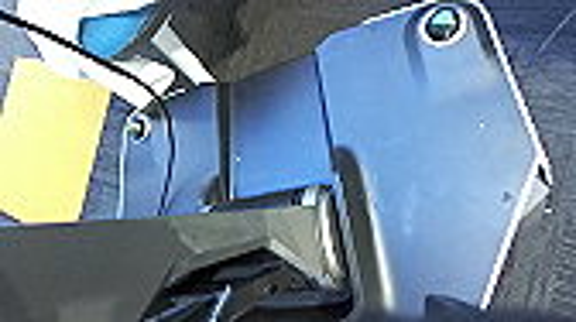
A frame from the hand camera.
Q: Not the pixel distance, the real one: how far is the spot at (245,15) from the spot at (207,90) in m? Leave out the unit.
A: 0.409
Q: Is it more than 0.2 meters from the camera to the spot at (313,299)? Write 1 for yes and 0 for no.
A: 1
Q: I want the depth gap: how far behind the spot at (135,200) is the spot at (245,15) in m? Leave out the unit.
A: 0.284
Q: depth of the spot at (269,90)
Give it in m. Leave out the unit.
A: 0.542
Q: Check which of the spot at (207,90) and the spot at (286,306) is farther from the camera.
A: spot at (207,90)
